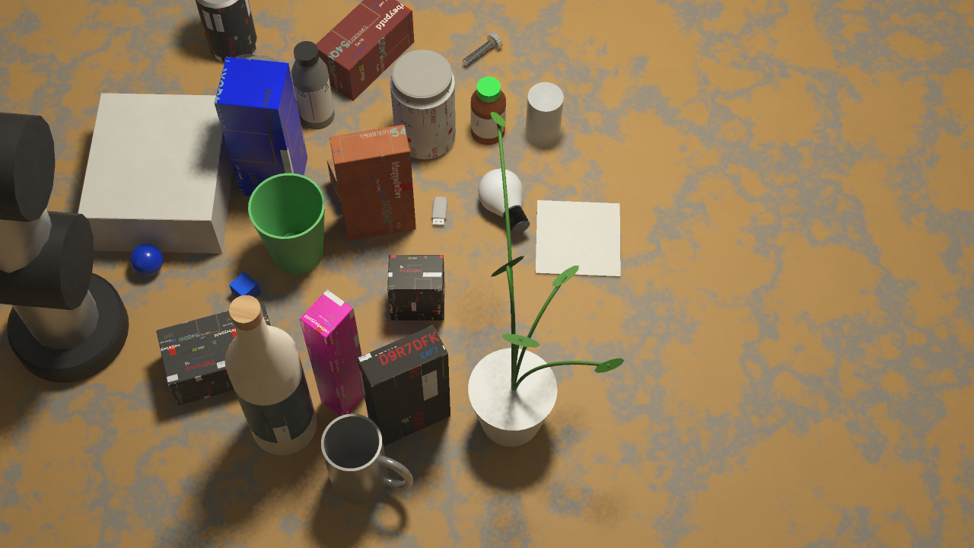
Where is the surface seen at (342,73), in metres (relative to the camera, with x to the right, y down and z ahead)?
(-0.187, -0.260, 1.704)

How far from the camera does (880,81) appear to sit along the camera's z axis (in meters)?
1.769

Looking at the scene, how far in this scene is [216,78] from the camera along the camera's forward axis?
176.0cm

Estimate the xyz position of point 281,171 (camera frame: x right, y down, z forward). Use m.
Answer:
(-0.252, -0.126, 1.611)

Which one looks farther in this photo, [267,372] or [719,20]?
[719,20]

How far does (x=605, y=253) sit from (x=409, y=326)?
0.262 meters

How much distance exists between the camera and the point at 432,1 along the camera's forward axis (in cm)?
182.6

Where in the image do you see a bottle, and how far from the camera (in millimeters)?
(268,380), 1340 millimeters

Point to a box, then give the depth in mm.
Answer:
(374, 182), 1538 mm

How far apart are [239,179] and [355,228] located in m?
0.161

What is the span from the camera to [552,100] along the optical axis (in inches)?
64.90

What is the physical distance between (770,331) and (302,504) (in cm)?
59.5

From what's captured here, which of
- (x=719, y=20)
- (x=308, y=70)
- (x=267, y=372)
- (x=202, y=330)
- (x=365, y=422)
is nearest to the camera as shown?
(x=267, y=372)

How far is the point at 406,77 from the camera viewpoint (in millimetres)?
1595

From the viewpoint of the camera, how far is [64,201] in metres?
1.668

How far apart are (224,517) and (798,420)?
0.672 m

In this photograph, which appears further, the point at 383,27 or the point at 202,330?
the point at 383,27

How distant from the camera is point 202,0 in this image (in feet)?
5.475

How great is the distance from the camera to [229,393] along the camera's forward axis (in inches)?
60.88
